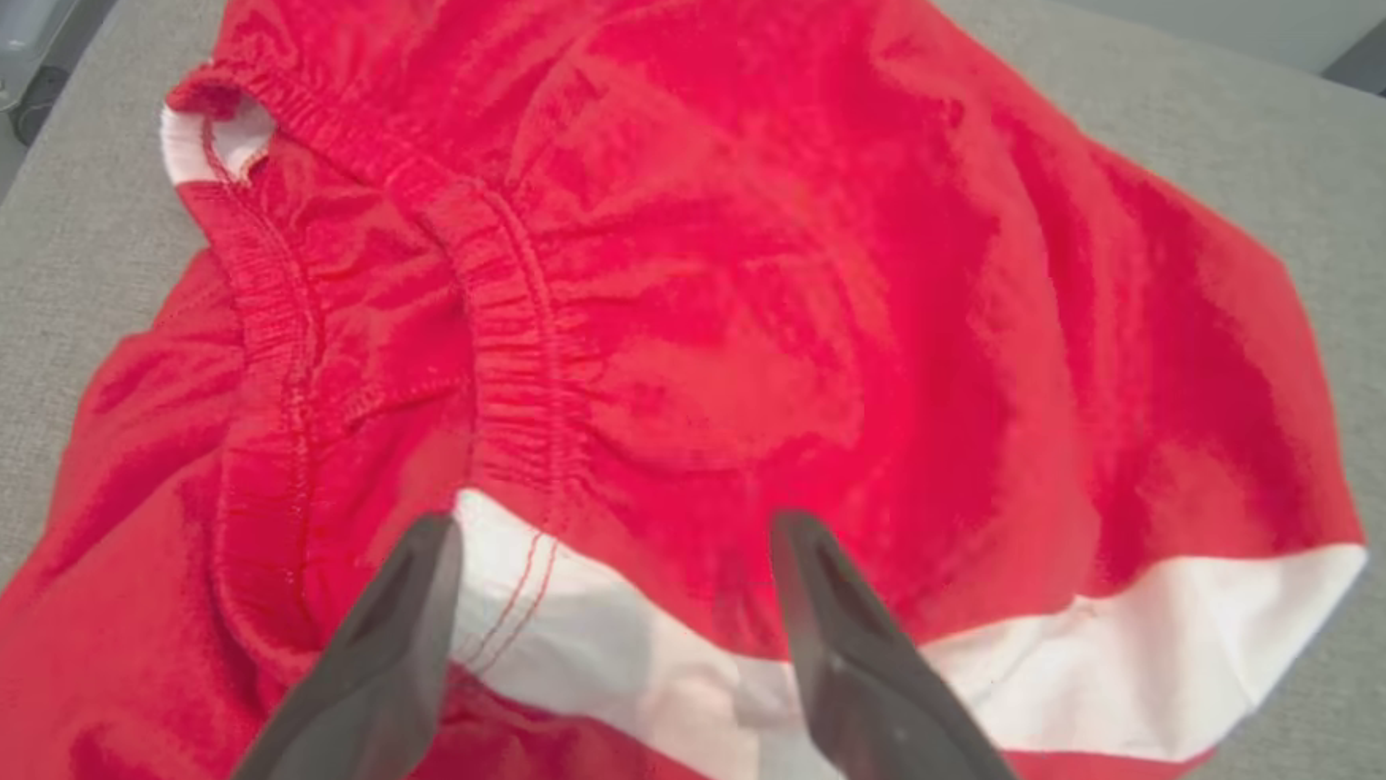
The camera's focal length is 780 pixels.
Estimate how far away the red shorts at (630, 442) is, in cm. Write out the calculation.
Actual size ~ 26.3 cm
Edges: (70, 442), (1339, 442)
Size in pixels = 1339 - 70 = 1269 px
Distance from the camera = focal length * actual size / size in pixels = 780 * 26.3 / 1269 = 16.2 cm
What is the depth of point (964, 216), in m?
0.164
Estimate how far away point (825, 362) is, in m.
0.157
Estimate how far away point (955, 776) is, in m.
0.065
